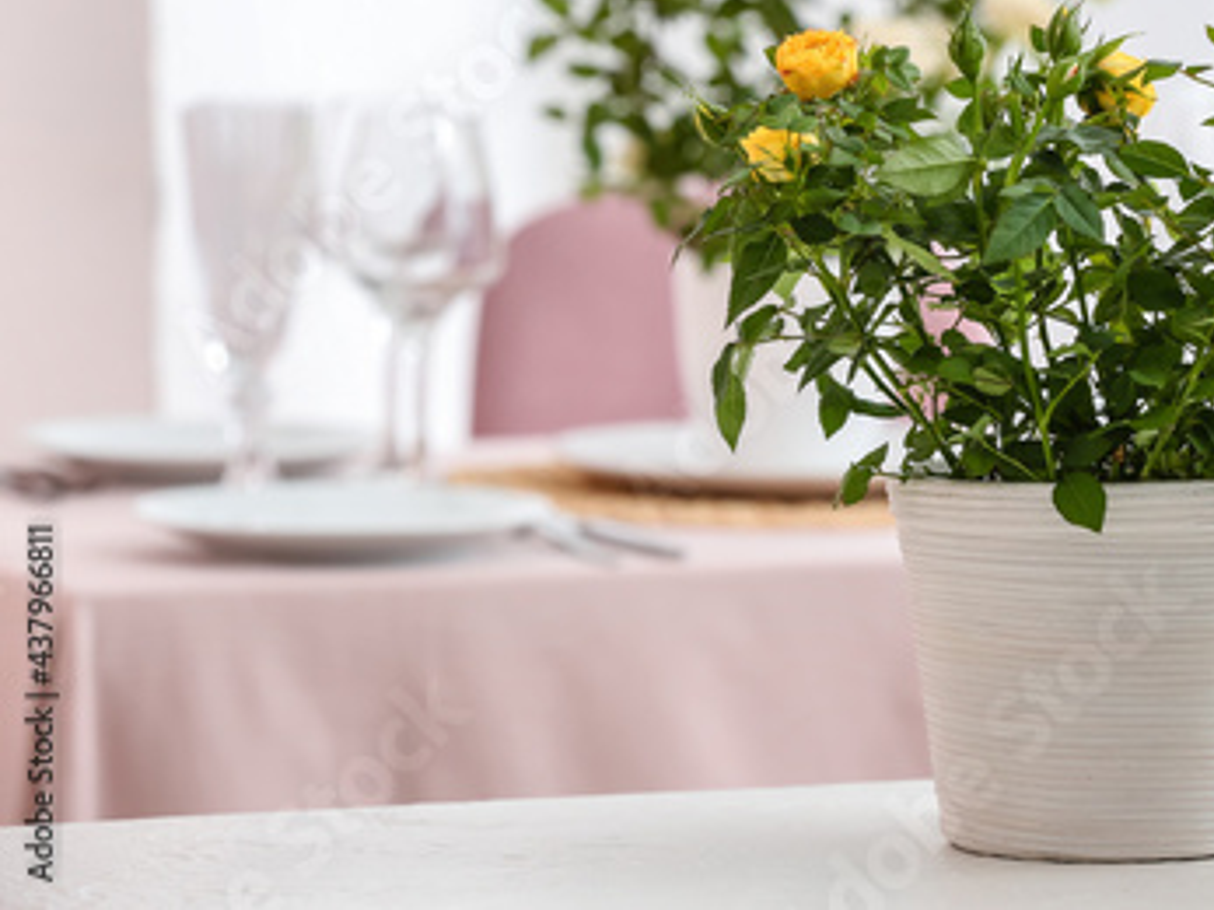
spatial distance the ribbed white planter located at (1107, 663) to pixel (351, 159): 0.89 meters
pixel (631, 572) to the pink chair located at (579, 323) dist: 1.09 meters
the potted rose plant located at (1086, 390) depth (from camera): 1.33 meters
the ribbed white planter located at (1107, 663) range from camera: 1.32 meters
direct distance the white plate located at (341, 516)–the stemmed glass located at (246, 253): 0.18 meters
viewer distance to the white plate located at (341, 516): 2.02 meters
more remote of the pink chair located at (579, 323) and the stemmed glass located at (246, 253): The pink chair
